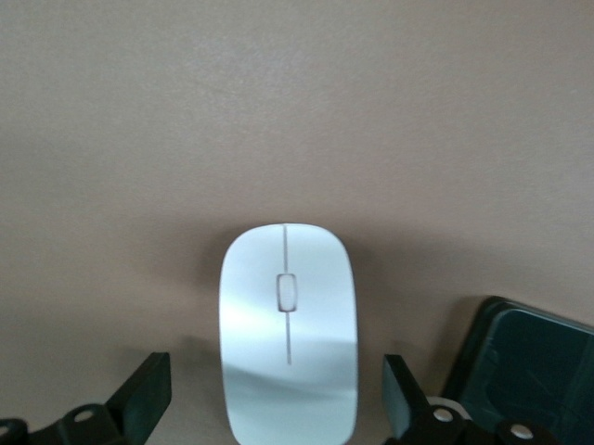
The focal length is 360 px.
the white mouse @ 289,334 vertical offset from gripper line, end-effector frame = Up: 1.6 cm.
viewer distance to the white mouse @ 289,334 = 15.5 cm.
